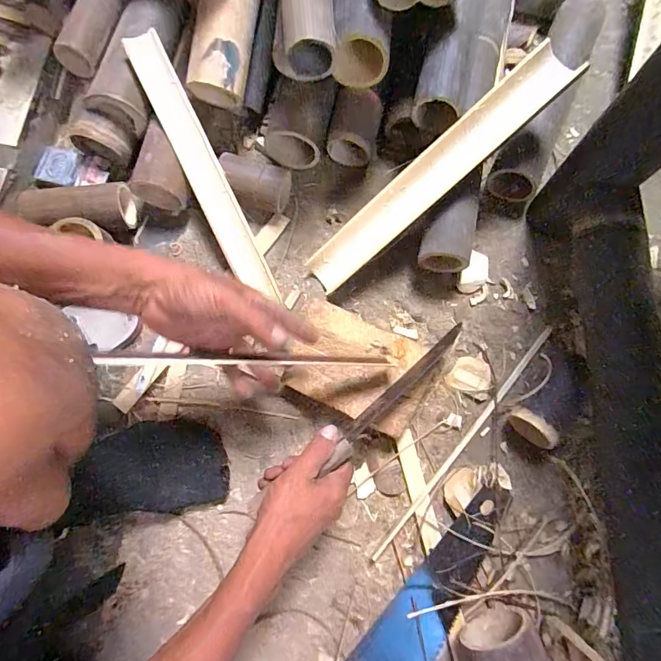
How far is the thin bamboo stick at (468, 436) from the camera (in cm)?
51.8
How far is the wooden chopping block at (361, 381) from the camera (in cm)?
52.0
